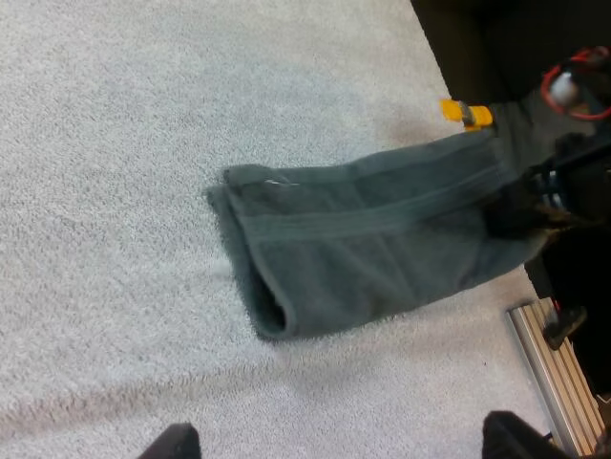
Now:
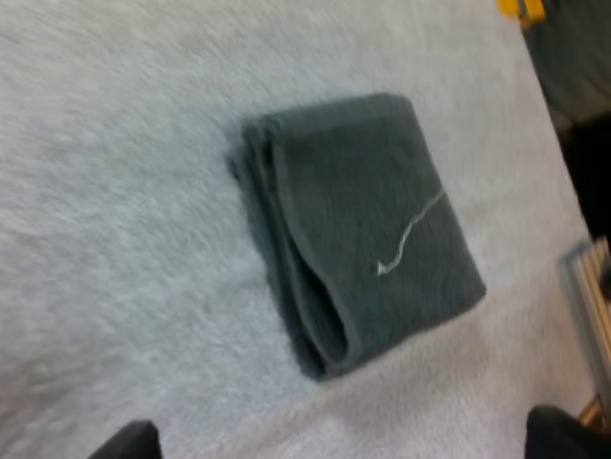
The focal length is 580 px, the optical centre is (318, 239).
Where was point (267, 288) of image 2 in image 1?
[234, 282]
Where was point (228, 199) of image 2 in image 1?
[208, 218]
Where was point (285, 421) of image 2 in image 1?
[245, 377]
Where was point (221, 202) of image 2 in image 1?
[202, 219]
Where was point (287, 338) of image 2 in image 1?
[248, 320]
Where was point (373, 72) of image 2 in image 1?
[327, 149]
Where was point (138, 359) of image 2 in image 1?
[135, 310]
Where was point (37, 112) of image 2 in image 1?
[81, 149]
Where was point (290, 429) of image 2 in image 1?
[248, 384]
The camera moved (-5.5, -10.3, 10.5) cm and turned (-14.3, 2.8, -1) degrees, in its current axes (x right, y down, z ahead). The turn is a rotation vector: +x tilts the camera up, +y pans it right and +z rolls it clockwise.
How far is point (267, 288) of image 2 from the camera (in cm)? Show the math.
Same point in image 1: (234, 282)
Lens distortion: small
Corrected for the turn = (234, 282) rotated by (14.3, -2.8, 1) degrees = (204, 134)
Shift in y = 134 - 288 = -154 px
Pixels from centre = 134 - 239 = -105 px
Depth = (focal length * move down - pixels from centre * move ahead) / shift = (580 * (-10.3) - (-105) * 10.5) / (-154) = (-5974 - (-1102.5)) / (-154) = -4871.5 / (-154) = 31.6 cm
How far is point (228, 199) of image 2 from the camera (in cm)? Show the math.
Same point in image 1: (208, 218)
Lens distortion: small
Corrected for the turn = (208, 218) rotated by (14.3, -2.8, 1) degrees = (175, 65)
Shift in y = 65 - 199 = -134 px
Pixels from centre = 65 - 239 = -174 px
Depth = (focal length * move down - pixels from centre * move ahead) / shift = (580 * (-10.3) - (-174) * 10.5) / (-134) = (-5974 - (-1827)) / (-134) = -4147 / (-134) = 30.9 cm
